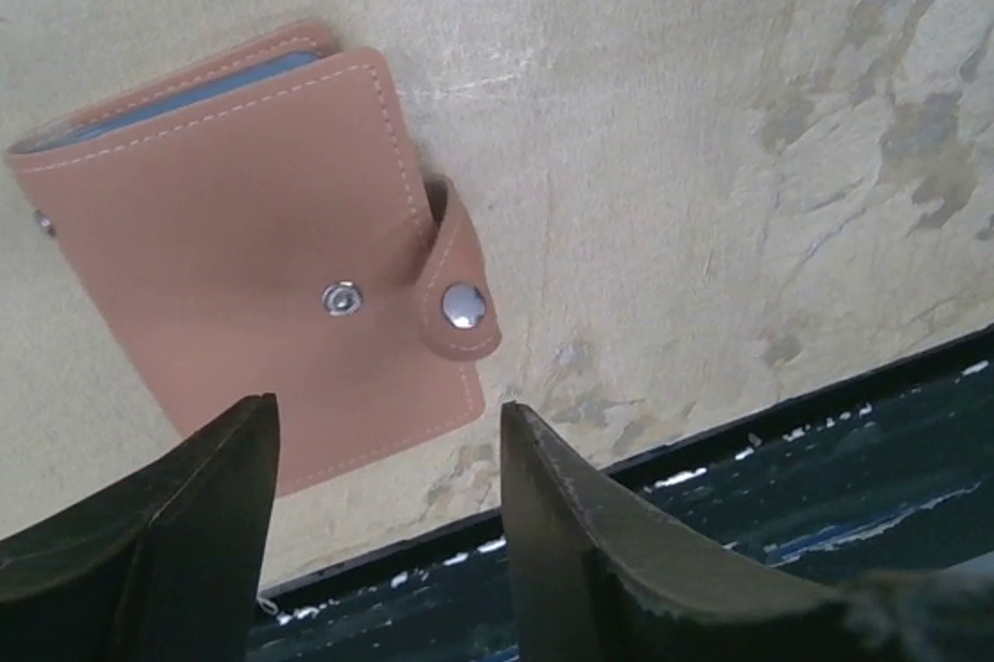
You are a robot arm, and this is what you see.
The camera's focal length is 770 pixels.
* **the holder seen at [248, 273] lateral offset from jaws:** Left by 3.2 cm.
* **the holder seen at [248, 273] along-axis offset from the gripper tips:** 3.6 cm.
